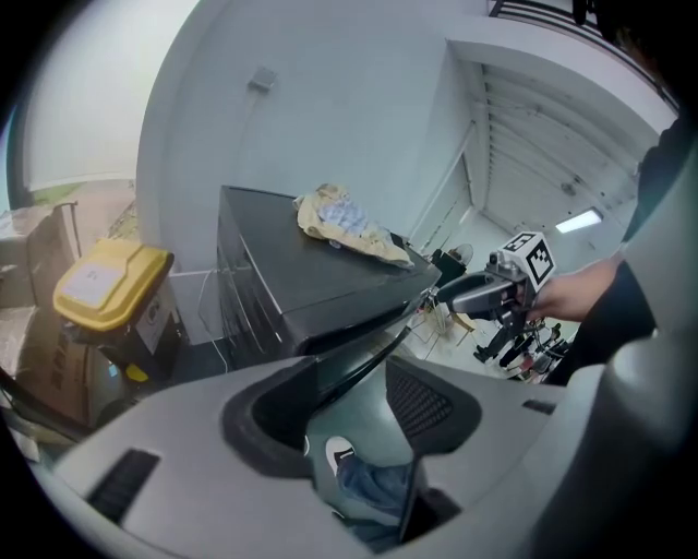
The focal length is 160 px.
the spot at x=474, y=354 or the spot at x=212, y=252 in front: spot at x=212, y=252
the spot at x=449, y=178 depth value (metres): 2.2
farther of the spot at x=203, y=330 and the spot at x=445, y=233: spot at x=445, y=233
